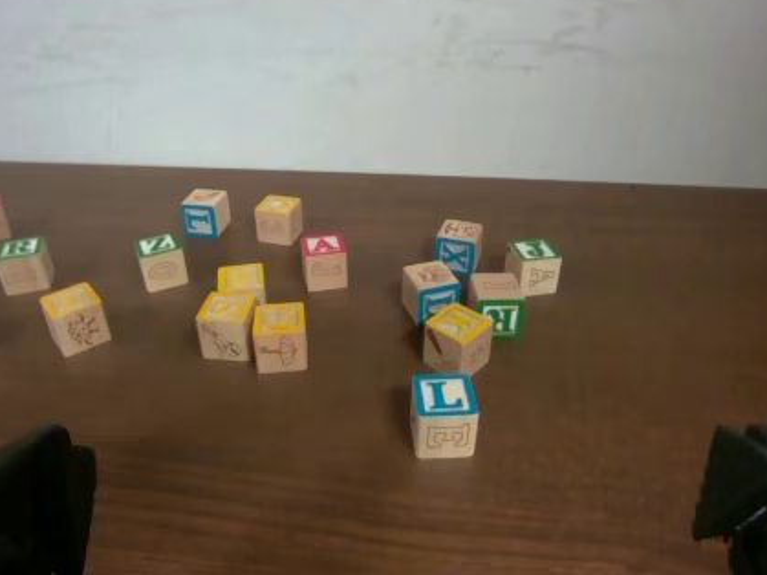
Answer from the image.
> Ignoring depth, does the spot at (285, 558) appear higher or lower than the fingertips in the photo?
lower
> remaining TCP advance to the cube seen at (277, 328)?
23.0cm
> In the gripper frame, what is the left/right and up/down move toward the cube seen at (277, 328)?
5.6cm to the left; 12.2cm down
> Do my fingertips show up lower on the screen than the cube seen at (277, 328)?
yes
